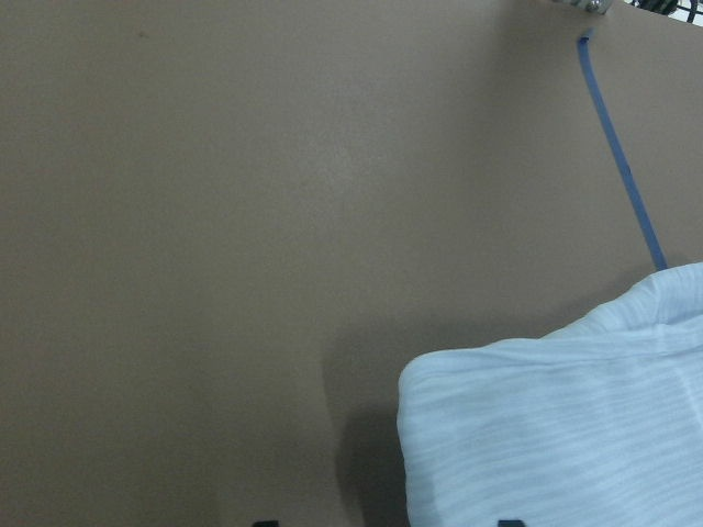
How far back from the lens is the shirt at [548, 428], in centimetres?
Around 19.4 centimetres.
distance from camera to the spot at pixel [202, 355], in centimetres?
Around 18.3 centimetres.
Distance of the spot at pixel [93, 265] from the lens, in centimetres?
Around 18.3 centimetres.
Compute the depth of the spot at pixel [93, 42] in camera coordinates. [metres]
Around 0.219 metres.
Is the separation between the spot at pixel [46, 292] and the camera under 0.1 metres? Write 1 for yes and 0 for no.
0
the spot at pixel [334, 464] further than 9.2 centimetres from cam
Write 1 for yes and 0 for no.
1
